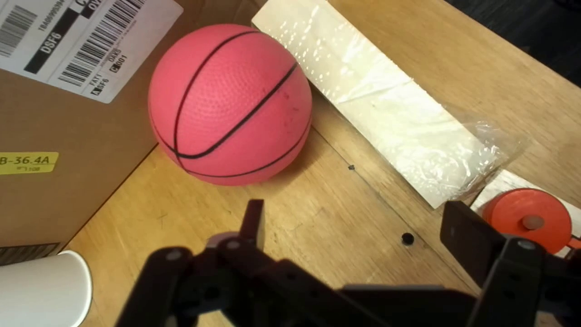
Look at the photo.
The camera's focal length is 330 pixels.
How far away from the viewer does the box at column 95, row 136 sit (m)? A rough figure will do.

0.30 m

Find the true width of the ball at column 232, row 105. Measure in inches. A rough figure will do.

4 in

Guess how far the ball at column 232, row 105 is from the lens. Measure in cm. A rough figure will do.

19 cm

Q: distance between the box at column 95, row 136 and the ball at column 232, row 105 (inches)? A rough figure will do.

7 in

